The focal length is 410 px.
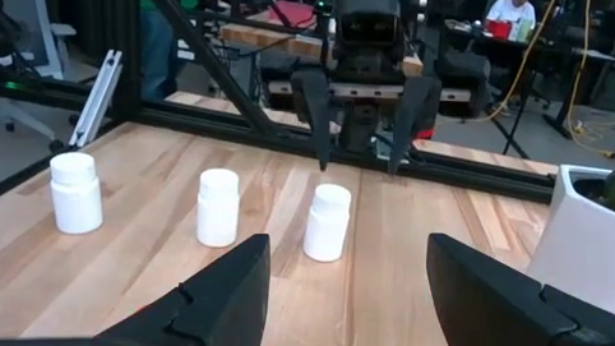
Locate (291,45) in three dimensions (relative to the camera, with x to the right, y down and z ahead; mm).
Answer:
(-67, -545, 1803)

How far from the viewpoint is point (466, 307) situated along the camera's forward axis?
0.277 feet

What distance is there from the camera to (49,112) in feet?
9.490

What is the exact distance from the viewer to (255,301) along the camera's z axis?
8.6 centimetres

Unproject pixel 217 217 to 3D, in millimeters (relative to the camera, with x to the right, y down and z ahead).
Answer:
(-86, 43, 399)

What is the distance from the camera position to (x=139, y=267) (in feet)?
1.218

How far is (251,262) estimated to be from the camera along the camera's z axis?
0.281 feet

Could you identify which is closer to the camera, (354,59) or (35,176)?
(354,59)

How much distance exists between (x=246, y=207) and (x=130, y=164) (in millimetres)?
173

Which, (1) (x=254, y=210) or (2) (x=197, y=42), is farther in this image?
(2) (x=197, y=42)

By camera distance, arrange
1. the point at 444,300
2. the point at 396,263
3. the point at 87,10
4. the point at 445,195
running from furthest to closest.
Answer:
1. the point at 87,10
2. the point at 445,195
3. the point at 396,263
4. the point at 444,300

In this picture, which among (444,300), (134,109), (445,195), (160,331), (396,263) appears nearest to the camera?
(160,331)

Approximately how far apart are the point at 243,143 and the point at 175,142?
0.100m

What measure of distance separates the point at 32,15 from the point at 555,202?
267.6 cm

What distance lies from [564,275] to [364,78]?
0.752 ft

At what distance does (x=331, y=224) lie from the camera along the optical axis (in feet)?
1.308

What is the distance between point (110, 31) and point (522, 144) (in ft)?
10.878

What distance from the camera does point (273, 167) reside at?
0.591 meters

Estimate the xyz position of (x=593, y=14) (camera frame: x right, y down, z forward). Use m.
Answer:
(2.458, -1.356, 3.512)

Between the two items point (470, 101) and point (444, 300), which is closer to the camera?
point (444, 300)

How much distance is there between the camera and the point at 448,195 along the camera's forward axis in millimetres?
594

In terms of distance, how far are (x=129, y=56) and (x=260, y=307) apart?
627 mm

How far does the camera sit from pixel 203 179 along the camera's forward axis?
1.297 feet
